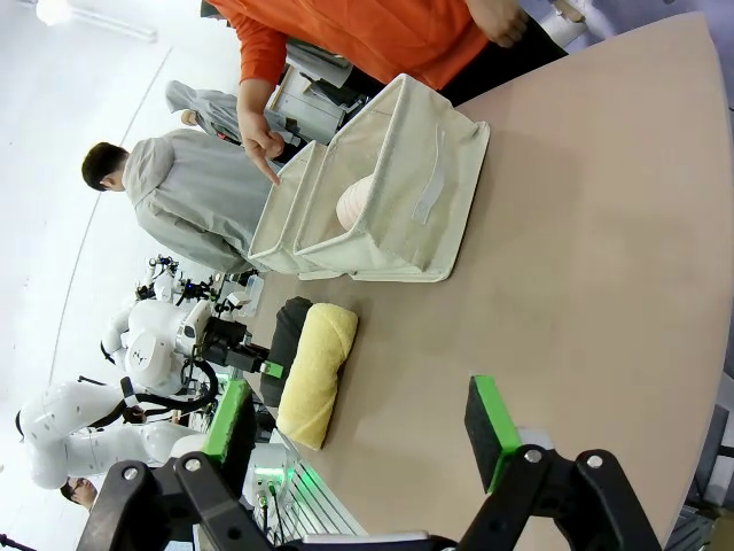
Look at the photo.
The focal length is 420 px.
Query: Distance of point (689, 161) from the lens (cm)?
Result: Somewhere near 24.2 centimetres.
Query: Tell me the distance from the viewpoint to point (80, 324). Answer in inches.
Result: Approximately 164.0 inches.
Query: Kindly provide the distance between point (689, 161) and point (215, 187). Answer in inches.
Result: It comes to 57.3 inches.
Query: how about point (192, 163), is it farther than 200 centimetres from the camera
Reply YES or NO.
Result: NO
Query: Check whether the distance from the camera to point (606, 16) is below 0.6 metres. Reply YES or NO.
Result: NO
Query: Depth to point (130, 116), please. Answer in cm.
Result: It's about 429.5 centimetres away.
